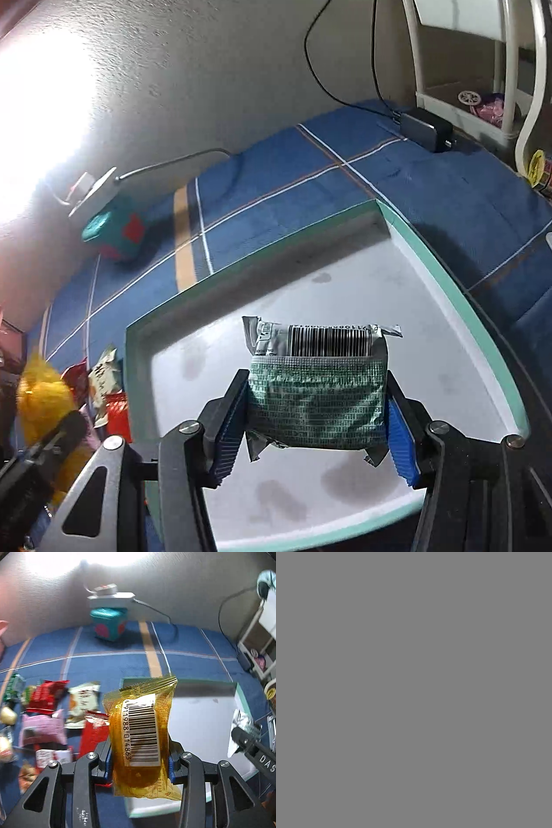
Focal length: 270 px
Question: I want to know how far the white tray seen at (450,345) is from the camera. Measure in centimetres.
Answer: Approximately 16.6cm.

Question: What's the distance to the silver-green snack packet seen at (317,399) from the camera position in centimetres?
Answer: Approximately 9.1cm.

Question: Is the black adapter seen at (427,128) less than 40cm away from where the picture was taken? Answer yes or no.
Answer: Yes.

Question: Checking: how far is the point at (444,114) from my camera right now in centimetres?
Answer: Approximately 36.0cm.

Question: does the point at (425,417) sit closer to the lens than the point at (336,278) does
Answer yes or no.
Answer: Yes.

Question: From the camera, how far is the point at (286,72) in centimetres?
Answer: Approximately 35.3cm.

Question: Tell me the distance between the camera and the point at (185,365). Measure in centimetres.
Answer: Approximately 24.1cm.

